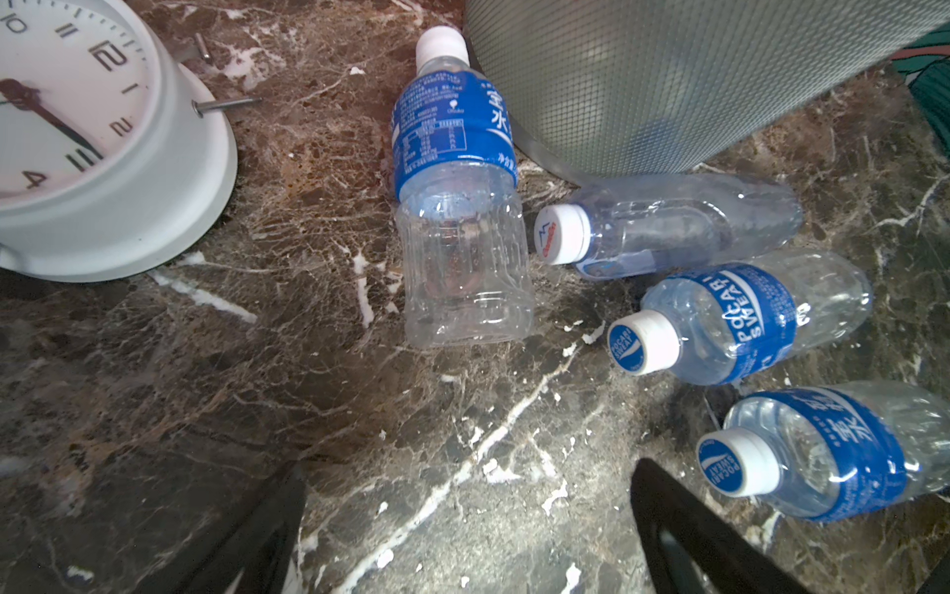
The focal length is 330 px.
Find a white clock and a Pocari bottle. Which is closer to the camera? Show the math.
White clock: pixel (120, 170), depth ≈ 12.2 cm
Pocari bottle: pixel (470, 298), depth ≈ 14.5 cm
Depths: 12.2 < 14.5
Closer to the camera: white clock
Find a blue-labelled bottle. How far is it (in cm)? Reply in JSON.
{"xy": [836, 452], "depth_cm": 16.7}
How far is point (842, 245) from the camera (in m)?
0.305
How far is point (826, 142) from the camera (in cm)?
33.6
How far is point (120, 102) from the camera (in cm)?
13.4
